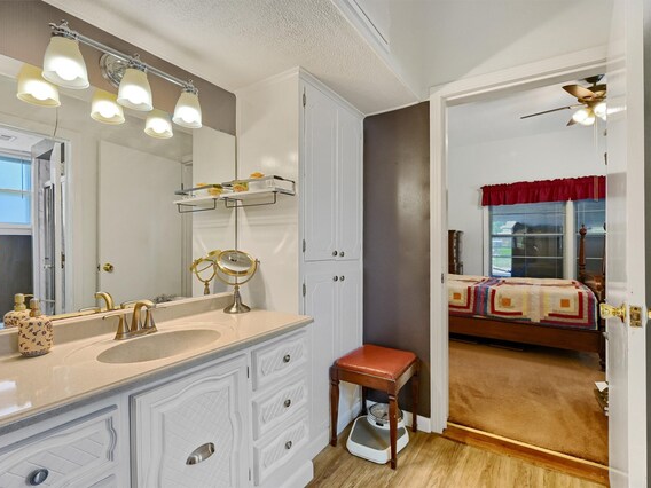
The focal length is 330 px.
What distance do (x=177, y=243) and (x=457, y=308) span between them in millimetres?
3214

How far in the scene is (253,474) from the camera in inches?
52.1

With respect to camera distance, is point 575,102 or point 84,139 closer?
point 84,139

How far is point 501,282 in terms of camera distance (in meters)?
4.15

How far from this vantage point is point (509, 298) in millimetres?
3557

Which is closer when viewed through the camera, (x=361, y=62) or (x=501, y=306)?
(x=361, y=62)

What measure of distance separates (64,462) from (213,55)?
166cm

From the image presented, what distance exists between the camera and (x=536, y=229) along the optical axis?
541 centimetres

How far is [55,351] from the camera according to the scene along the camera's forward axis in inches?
44.5

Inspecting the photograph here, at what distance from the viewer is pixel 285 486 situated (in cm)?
150

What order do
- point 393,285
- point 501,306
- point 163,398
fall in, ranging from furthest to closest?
point 501,306 > point 393,285 > point 163,398

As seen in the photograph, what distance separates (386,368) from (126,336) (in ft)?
4.32

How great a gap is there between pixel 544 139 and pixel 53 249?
6.23 m

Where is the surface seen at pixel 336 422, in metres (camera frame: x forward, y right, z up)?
(1.96, 0.06, -1.07)

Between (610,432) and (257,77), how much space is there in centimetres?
246

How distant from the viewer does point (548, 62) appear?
1784mm

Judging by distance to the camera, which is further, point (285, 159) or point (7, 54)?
point (285, 159)

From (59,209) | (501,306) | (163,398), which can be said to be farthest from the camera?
(501,306)

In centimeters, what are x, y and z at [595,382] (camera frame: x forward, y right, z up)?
(283, 230, -118)

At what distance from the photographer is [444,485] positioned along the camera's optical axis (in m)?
1.67

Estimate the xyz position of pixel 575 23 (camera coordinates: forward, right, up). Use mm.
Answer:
(1722, 1300, 1147)

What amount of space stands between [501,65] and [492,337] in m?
2.82

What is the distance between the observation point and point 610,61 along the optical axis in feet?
4.53
